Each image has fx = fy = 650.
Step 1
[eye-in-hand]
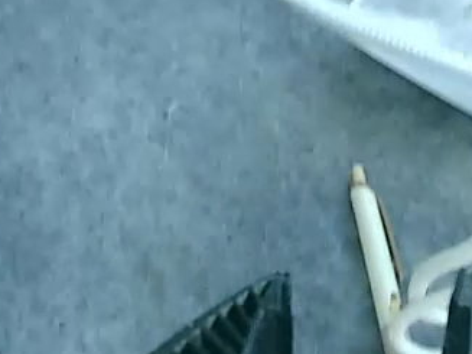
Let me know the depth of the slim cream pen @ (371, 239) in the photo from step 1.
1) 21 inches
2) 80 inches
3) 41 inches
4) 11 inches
4)
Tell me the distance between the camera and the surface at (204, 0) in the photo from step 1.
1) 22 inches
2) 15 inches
2)
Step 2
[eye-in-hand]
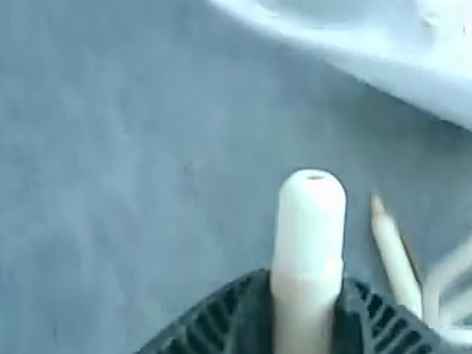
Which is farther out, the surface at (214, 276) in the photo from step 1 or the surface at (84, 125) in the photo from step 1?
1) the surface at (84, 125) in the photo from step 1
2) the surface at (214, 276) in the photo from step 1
1)
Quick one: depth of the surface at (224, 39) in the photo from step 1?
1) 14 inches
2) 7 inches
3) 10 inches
1)
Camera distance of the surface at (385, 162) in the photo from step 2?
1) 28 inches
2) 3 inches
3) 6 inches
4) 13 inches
4)
